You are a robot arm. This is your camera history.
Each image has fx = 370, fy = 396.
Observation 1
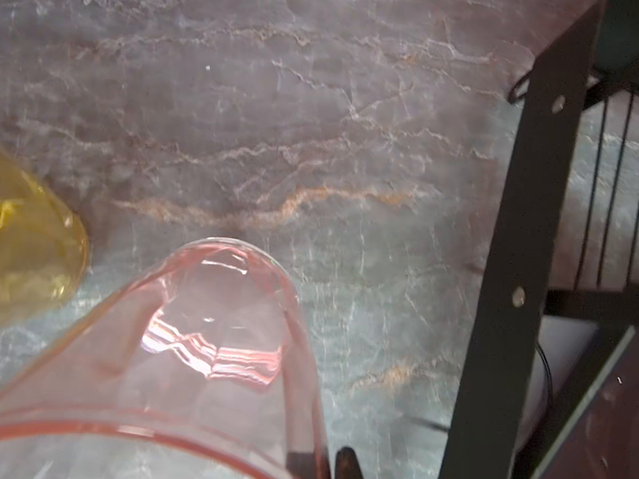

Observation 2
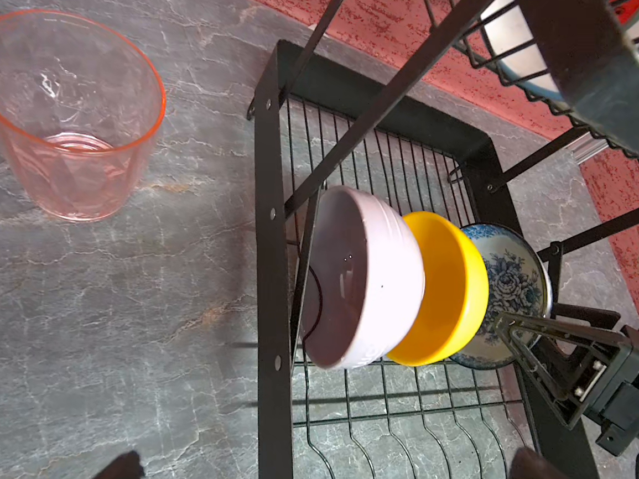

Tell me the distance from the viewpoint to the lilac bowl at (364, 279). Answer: about 20.9 centimeters
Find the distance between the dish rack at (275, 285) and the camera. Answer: about 23.9 centimeters
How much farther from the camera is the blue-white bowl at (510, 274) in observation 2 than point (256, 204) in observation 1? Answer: 10.9 centimeters
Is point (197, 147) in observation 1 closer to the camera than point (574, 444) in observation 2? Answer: yes
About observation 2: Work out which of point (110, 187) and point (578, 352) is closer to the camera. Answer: point (110, 187)
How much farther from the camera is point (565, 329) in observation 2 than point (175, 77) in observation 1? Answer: 3.7 centimeters
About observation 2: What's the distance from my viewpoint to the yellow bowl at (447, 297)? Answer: about 25.5 centimeters
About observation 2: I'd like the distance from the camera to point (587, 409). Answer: about 24.3 centimeters
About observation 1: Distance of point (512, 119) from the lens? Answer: about 25.0 centimeters
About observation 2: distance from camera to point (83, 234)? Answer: about 25.1 centimeters
